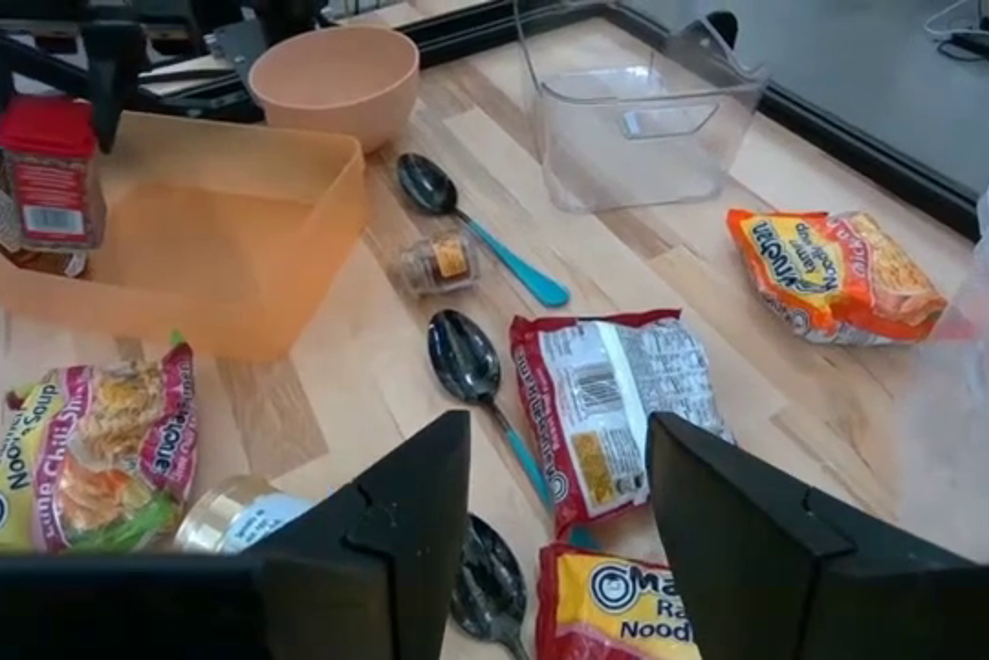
<question>How far should you strafe to line up with the silver-red packet (inches)?</question>
<answer>1.8 right</answer>
